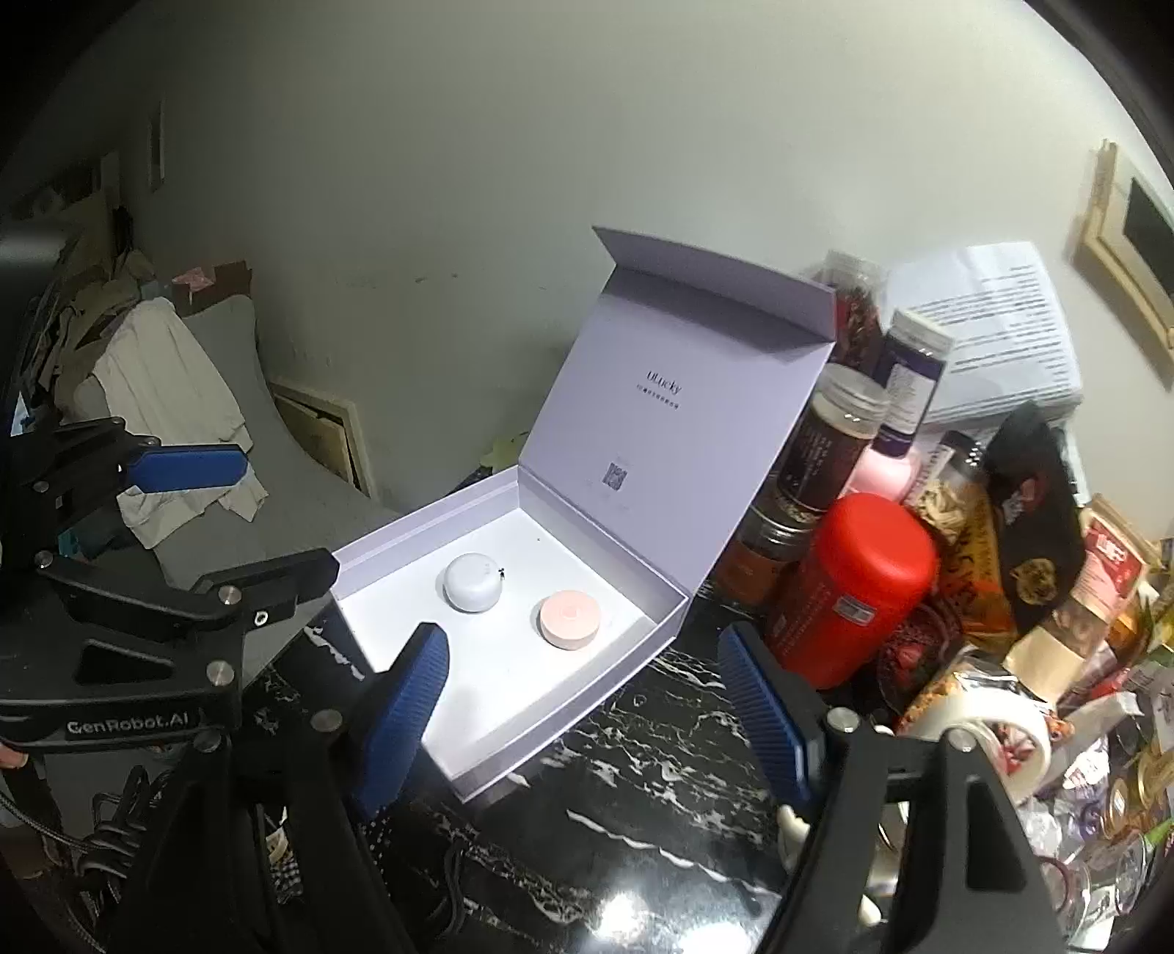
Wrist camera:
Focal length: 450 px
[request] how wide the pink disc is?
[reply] 0.050 meters.
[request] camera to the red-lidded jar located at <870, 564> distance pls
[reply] 0.259 meters.
